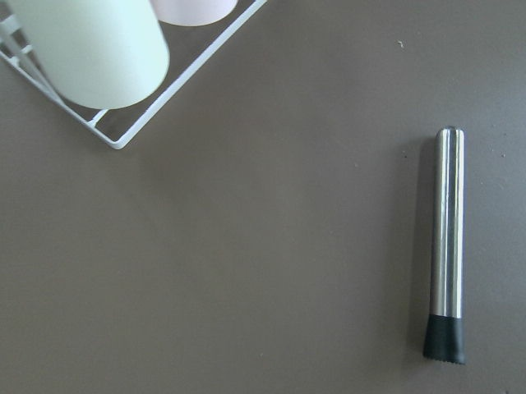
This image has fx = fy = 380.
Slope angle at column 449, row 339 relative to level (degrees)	18
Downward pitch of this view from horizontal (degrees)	74
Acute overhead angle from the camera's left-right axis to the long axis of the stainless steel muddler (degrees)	81
